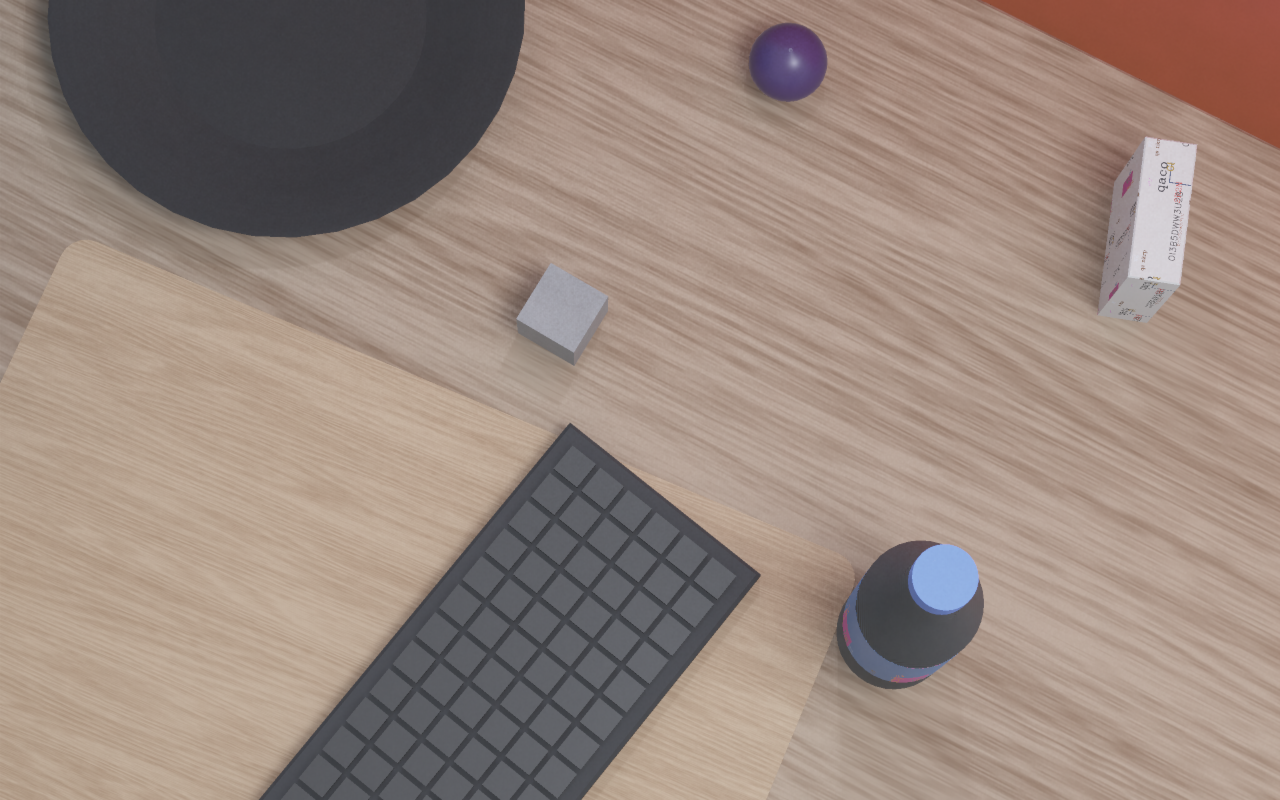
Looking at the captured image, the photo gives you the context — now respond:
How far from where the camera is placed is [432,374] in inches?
60.24

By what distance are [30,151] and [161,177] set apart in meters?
0.08

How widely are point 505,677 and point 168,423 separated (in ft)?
0.75

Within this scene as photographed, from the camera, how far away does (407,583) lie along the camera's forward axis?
1508mm

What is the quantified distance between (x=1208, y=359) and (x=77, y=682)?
2.064 ft

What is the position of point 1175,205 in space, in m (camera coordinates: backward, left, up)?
(-1.460, -0.275, 0.100)

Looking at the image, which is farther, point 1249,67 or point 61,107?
point 1249,67

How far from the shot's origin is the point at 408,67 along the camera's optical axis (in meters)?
1.56

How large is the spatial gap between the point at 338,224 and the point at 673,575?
10.23 inches

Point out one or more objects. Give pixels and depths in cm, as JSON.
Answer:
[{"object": "box", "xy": [1147, 230], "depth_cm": 145.7}, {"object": "ball", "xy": [788, 62], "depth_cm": 152.2}]

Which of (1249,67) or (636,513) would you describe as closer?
(636,513)

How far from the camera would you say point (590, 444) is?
1509 mm

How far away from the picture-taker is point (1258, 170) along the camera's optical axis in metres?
1.56

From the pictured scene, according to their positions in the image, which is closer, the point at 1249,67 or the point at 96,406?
the point at 96,406

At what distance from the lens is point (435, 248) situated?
1543 mm

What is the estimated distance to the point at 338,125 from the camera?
155.1 cm

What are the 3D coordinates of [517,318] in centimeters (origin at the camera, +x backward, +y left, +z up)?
(-150.0, 6.5, 4.3)

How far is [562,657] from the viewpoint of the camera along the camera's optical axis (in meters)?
1.49
